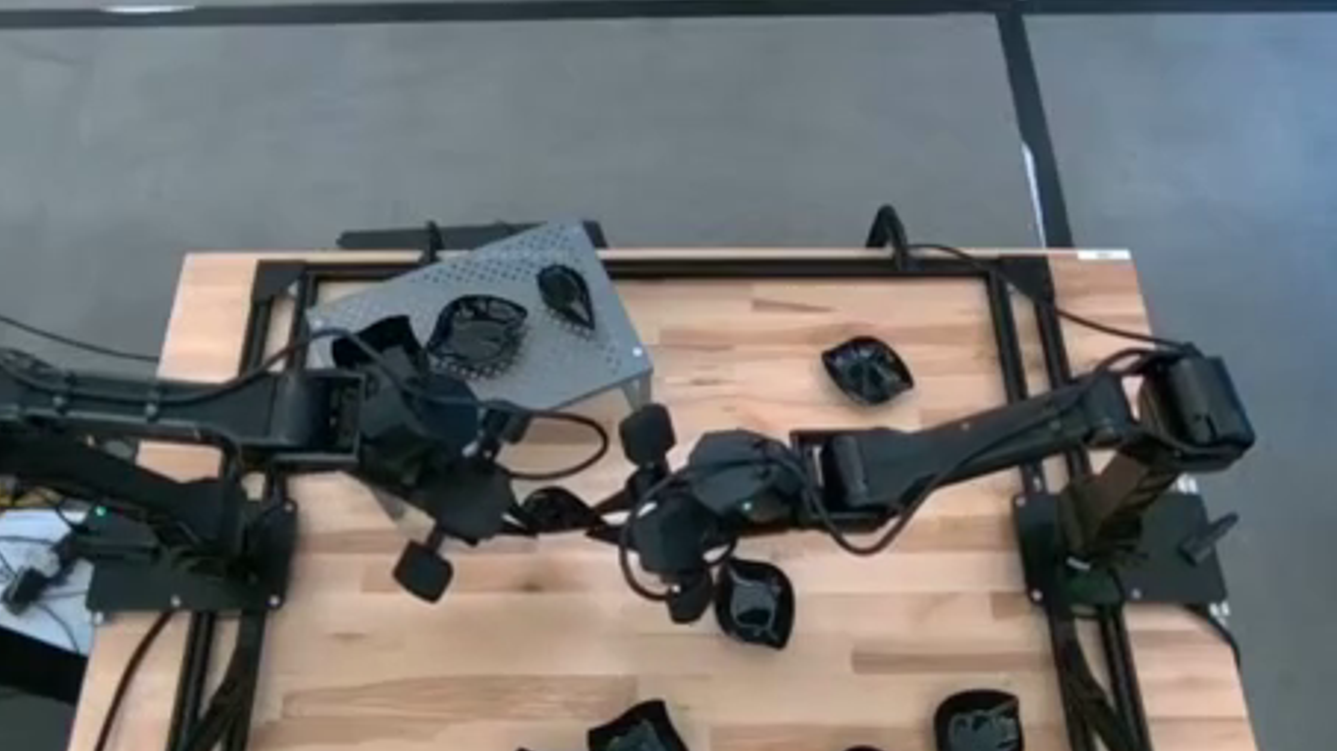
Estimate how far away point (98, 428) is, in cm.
68.0
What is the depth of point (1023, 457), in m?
0.684
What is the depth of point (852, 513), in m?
0.721
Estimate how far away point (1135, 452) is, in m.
0.669
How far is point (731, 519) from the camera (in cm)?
76.9
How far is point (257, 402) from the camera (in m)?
0.701
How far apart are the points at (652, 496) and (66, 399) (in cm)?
44.6
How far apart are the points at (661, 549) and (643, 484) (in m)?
0.079
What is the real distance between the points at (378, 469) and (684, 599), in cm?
27.8
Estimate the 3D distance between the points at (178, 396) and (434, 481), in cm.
20.4
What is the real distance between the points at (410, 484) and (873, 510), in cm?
37.1
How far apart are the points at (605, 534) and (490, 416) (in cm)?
14.7
